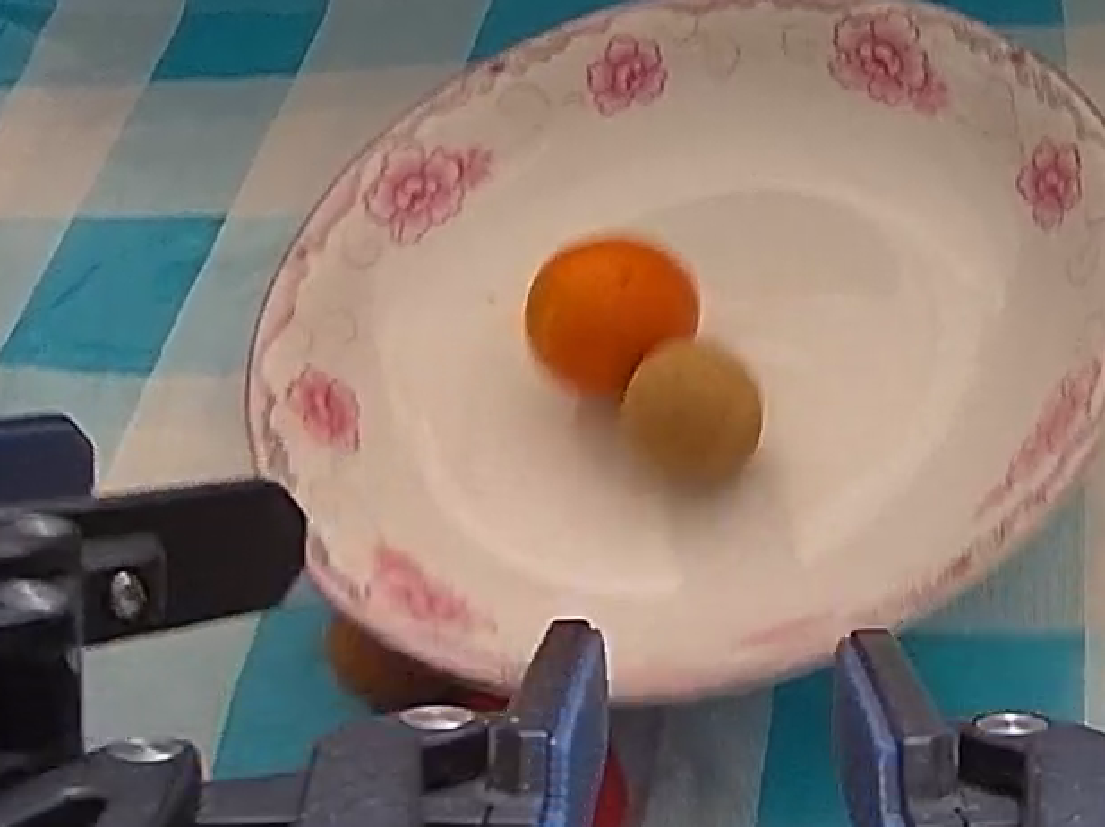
[request] Which sits further from the lens, the white floral plate at (x=903, y=215) or the small tan longan at (x=695, y=401)?
[reply] white floral plate
[request] In the actual world, the mandarin at (x=606, y=305) is how far from the white floral plate at (x=903, y=215) in inches? Digits only.
[reply] 2.8
[request] Ignore everything else; how wide is the mandarin at (x=606, y=305) in inches? Digits only.
[reply] 1.3
[request] what depth is the mandarin at (x=606, y=305) at
Report lengths in inches. Digits only.
[reply] 10.2
[request] What's the actual width across the small tan longan at (x=695, y=401) in inches? Digits only.
[reply] 1.1
